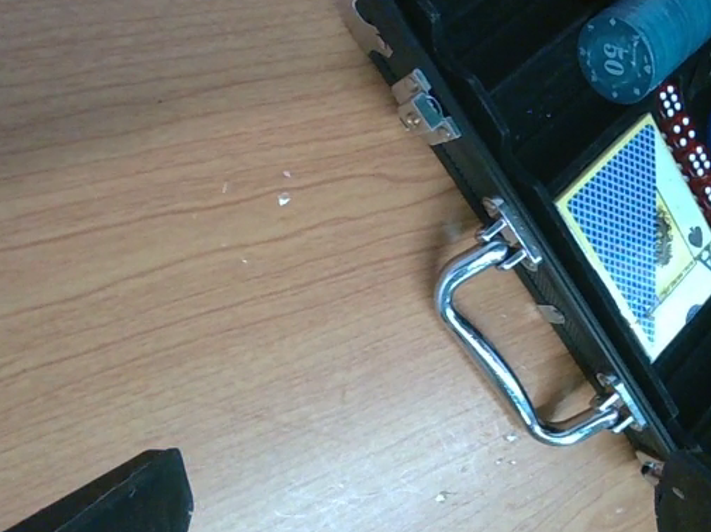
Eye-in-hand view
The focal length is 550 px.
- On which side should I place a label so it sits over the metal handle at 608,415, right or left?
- right
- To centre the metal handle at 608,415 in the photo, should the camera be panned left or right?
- right
